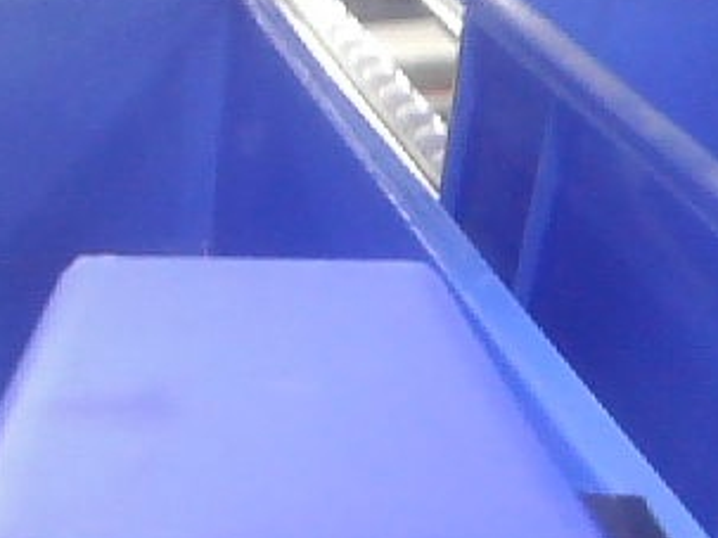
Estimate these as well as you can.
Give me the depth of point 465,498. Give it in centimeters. 8 centimeters
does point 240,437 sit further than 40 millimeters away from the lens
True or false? true
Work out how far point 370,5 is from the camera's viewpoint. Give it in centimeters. 115 centimeters
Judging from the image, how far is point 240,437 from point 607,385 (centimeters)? 50 centimeters
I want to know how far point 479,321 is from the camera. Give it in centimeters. 39 centimeters
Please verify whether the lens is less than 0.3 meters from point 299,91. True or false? false
